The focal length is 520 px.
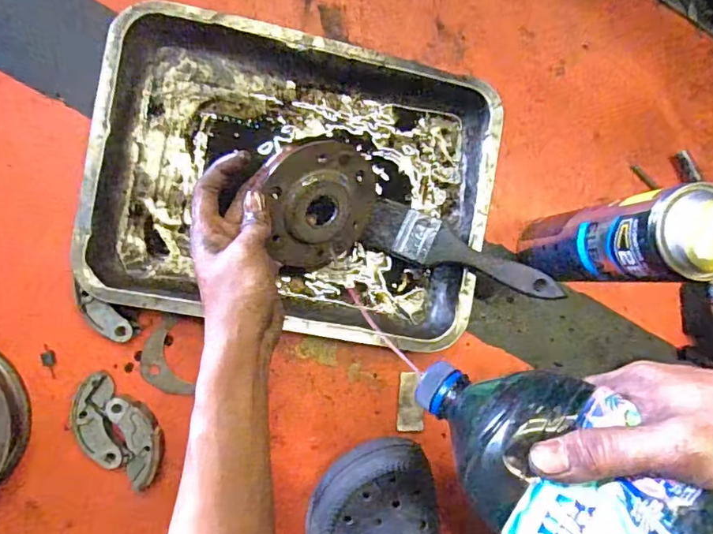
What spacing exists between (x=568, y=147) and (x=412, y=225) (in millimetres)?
186

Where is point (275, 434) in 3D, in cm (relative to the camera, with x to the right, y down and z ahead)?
(-7.9, 16.2, 49.2)

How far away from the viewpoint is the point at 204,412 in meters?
0.344

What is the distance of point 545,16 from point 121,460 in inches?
22.96

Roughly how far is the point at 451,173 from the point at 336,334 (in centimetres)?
18.9

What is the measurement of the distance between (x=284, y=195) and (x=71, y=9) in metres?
0.275

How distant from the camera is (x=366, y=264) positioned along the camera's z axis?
0.501 metres

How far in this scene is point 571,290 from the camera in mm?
529

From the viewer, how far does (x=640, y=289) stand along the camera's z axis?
538mm

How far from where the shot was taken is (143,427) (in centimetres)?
45.9

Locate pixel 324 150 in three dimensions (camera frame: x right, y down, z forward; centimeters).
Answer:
(-2.6, -9.1, 40.8)

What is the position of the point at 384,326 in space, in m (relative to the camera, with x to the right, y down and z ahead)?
(0.026, 0.057, 0.494)

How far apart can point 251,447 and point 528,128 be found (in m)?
0.397

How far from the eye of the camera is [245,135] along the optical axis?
0.485 meters

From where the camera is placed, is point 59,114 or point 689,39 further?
point 689,39

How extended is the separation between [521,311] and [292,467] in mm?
276

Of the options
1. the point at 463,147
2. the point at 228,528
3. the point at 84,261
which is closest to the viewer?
the point at 228,528

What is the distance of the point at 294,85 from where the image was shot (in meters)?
0.485

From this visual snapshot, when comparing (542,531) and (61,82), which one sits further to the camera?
(61,82)

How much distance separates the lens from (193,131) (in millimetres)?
476

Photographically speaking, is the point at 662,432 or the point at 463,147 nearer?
the point at 662,432

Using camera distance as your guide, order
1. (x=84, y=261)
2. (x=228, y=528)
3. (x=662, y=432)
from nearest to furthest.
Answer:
(x=662, y=432), (x=228, y=528), (x=84, y=261)

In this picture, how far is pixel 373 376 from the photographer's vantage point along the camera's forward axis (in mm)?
499
